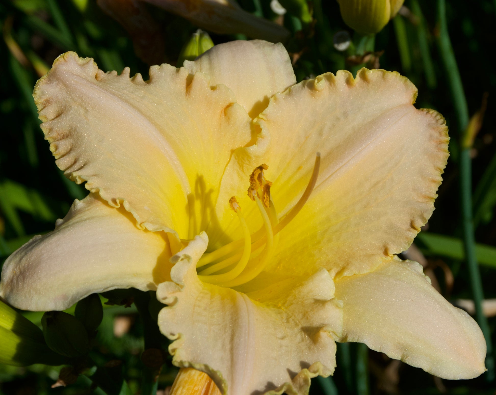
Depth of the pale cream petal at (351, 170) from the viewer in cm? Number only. 18.8
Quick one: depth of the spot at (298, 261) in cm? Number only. 18.9
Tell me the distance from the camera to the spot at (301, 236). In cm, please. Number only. 19.2
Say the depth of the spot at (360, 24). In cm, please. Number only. 19.9
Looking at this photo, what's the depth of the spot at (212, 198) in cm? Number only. 19.8
